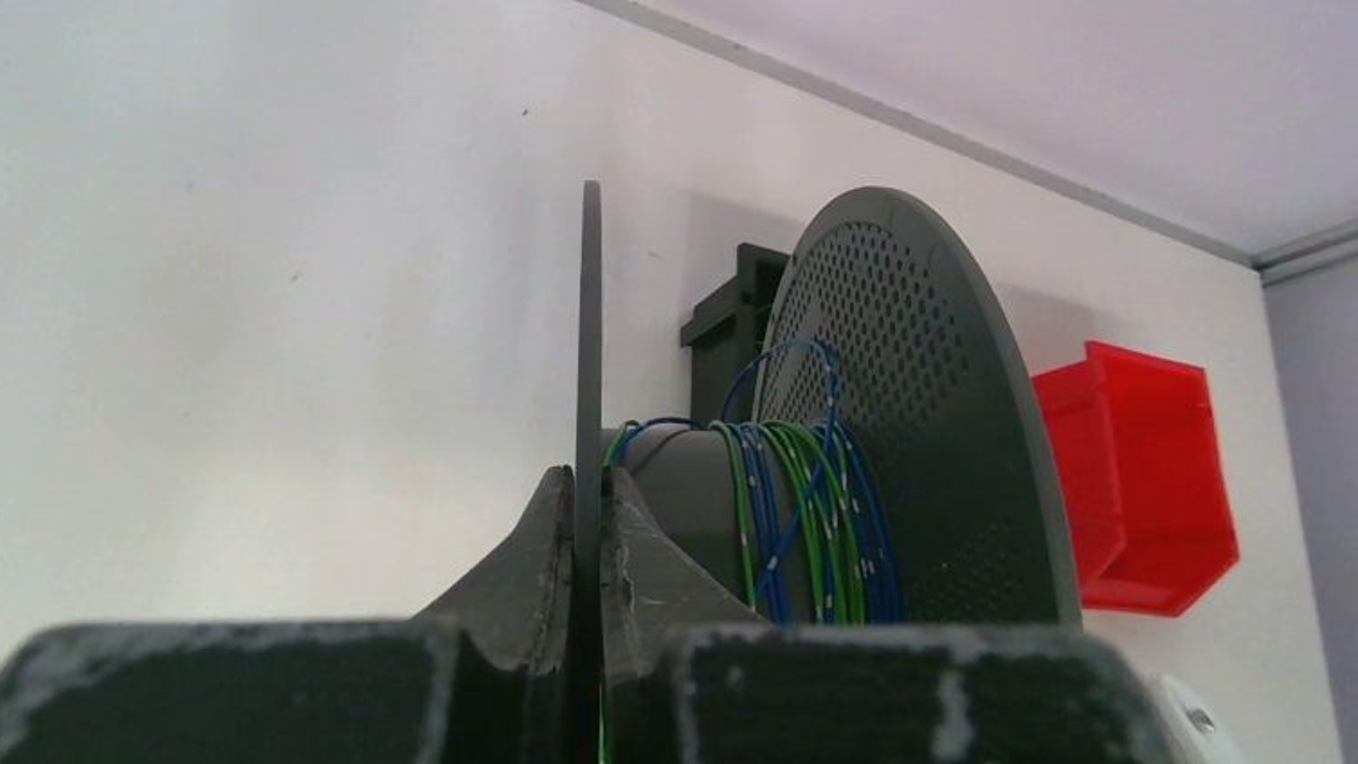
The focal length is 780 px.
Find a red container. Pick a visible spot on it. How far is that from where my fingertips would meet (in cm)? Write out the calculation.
Where the fingertips would meet: at (590, 484), depth ≈ 14.9 cm
Red container: at (1126, 399), depth ≈ 58.1 cm
Forward = object depth − fingertip depth = 58.1 − 14.9 = 43.2 cm
Right of the fingertips ≈ 40.1 cm
Down from the fingertips ≈ -1.2 cm
Straight-line distance = √(forward² + right² + down²) = √(43.2² + 40.1² + (-1.2)²) = 59.0 cm
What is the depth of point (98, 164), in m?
0.400
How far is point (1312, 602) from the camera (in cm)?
66.9
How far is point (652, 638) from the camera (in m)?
0.072
